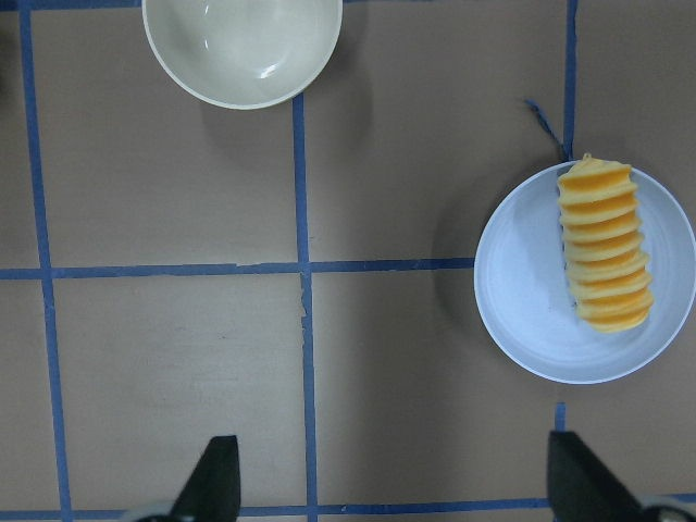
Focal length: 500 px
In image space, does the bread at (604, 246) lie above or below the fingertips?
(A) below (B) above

B

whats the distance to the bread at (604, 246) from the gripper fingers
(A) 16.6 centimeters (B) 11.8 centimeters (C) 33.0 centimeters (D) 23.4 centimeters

C

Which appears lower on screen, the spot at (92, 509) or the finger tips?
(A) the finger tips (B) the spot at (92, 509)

B

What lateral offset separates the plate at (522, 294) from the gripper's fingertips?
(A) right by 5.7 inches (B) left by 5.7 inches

A

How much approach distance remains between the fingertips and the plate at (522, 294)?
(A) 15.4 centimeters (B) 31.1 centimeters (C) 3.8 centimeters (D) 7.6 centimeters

B

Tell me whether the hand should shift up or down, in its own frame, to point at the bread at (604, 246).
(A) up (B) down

A

